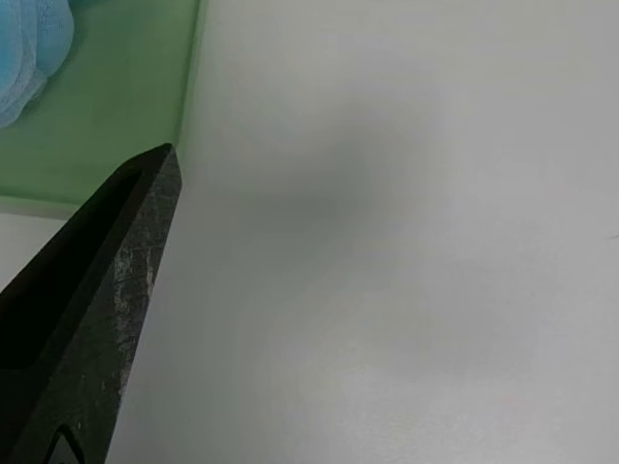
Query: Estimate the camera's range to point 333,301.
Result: The range from the camera to point 333,301 is 28.5 centimetres.
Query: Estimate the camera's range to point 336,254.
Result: The range from the camera to point 336,254 is 28.7 centimetres.
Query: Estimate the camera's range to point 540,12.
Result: The range from the camera to point 540,12 is 29.8 centimetres.
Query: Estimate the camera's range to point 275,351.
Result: The range from the camera to point 275,351 is 28.3 centimetres.
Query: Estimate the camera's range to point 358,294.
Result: The range from the camera to point 358,294 is 28.5 centimetres.
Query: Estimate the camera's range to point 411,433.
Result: The range from the camera to point 411,433 is 27.8 centimetres.
